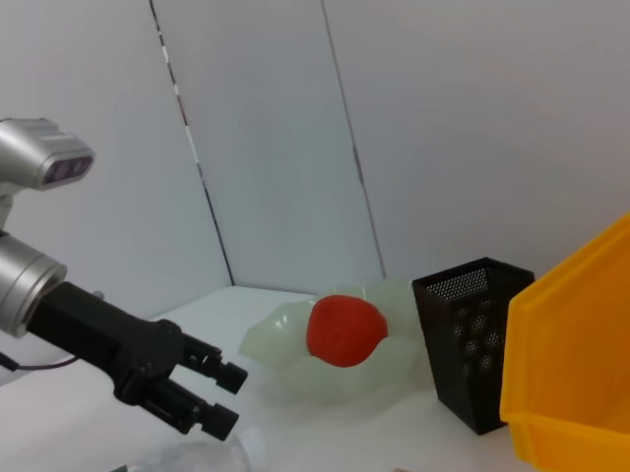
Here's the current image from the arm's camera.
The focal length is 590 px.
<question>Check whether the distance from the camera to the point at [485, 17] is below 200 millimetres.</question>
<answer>No.</answer>
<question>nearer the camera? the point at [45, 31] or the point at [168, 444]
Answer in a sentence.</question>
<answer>The point at [168, 444] is closest.</answer>
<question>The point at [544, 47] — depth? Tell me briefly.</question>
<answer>Estimated at 521 millimetres.</answer>
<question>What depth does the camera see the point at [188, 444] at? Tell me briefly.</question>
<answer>Depth: 545 millimetres.</answer>
